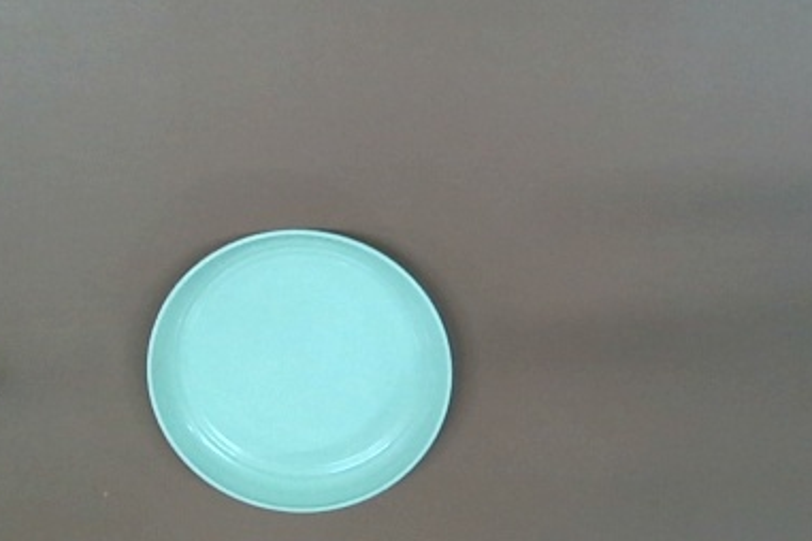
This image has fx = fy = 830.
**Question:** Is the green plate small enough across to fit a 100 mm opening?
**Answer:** Nope

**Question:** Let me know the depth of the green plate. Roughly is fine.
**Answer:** 559 mm

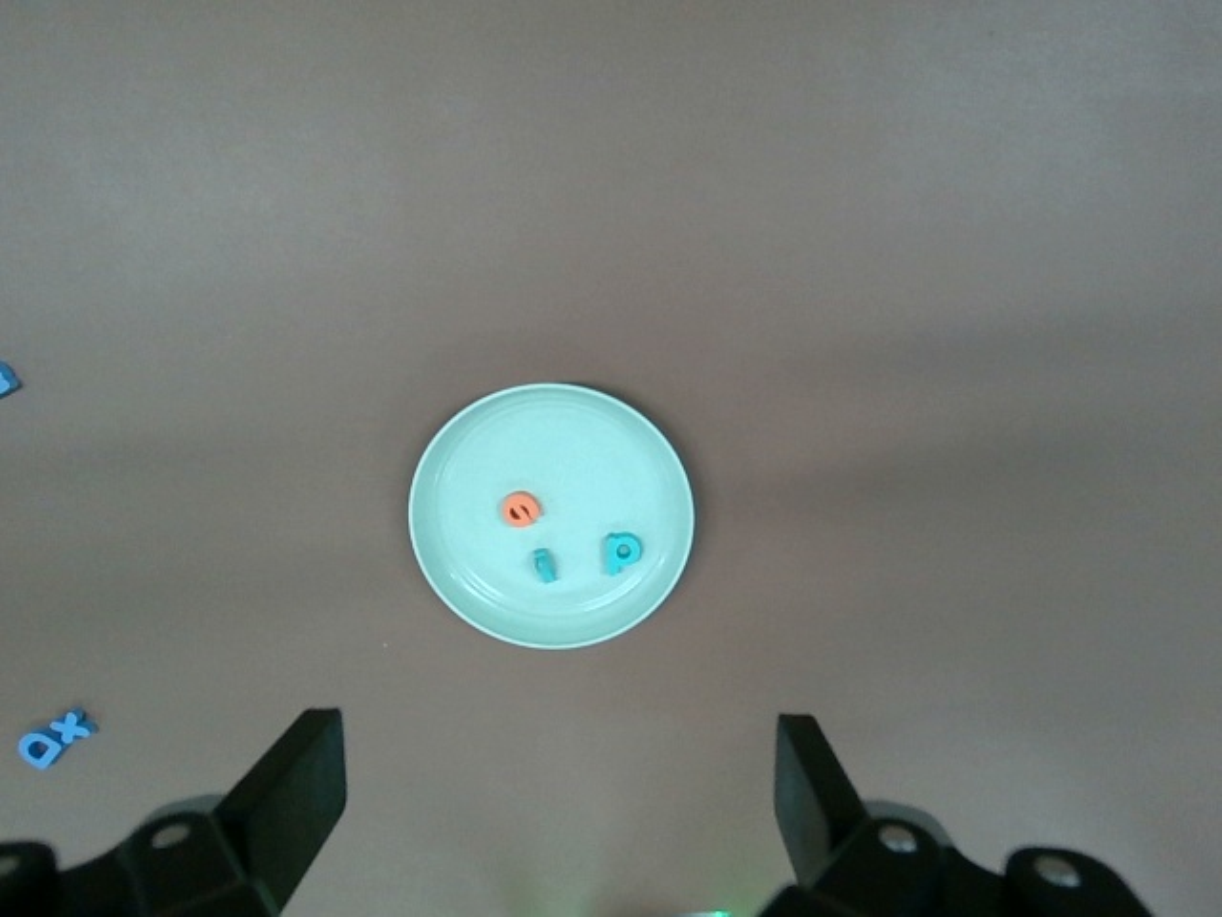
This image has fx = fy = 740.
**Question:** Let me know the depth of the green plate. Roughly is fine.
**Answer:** 540 mm

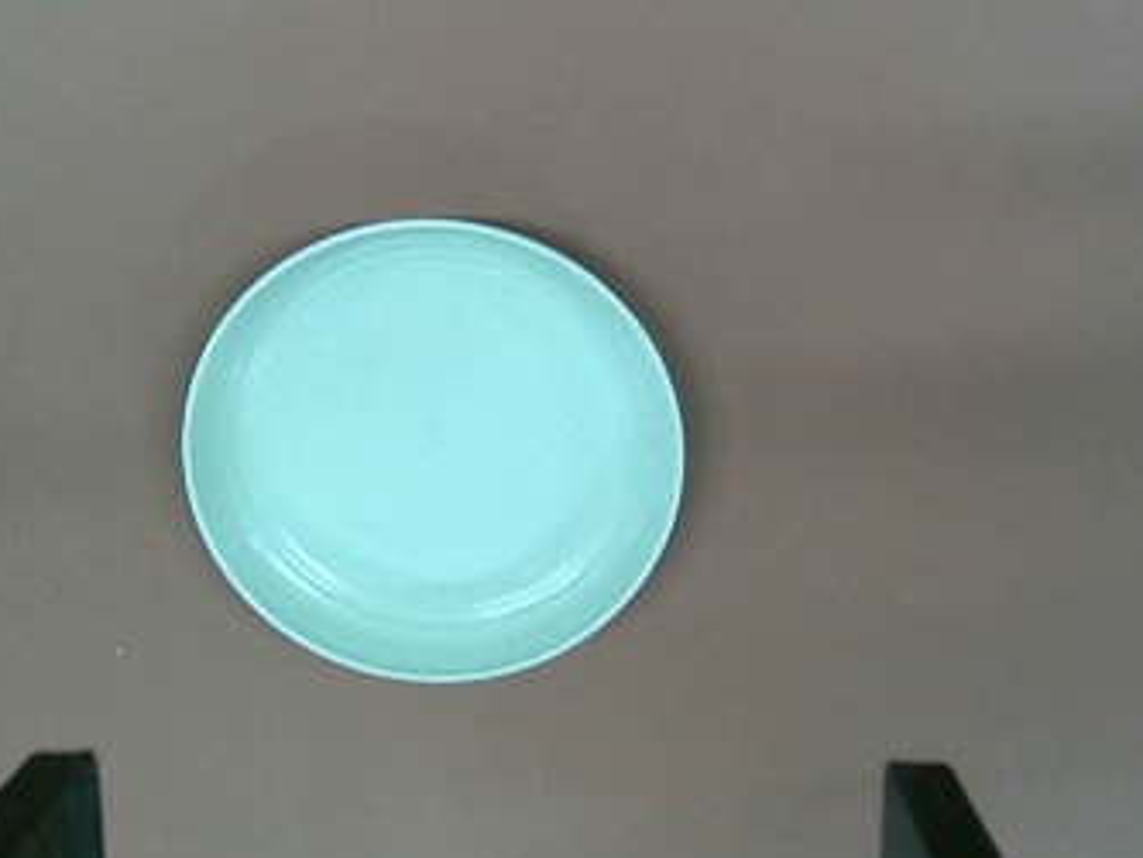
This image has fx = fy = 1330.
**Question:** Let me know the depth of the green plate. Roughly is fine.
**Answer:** 549 mm

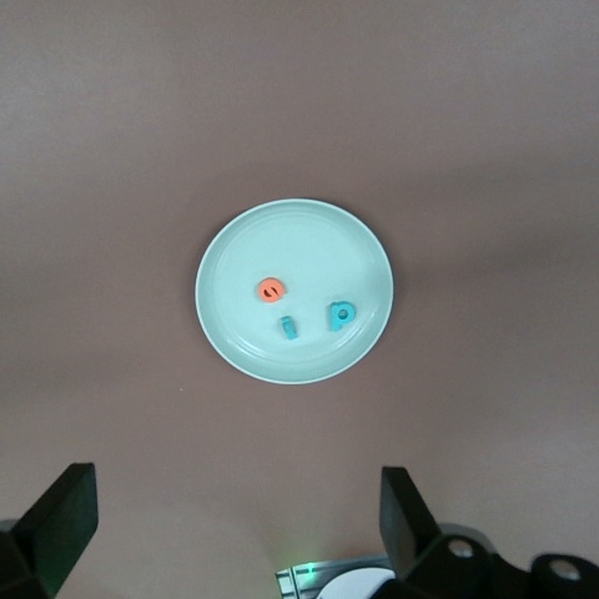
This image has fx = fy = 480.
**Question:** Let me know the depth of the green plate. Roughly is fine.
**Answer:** 487 mm

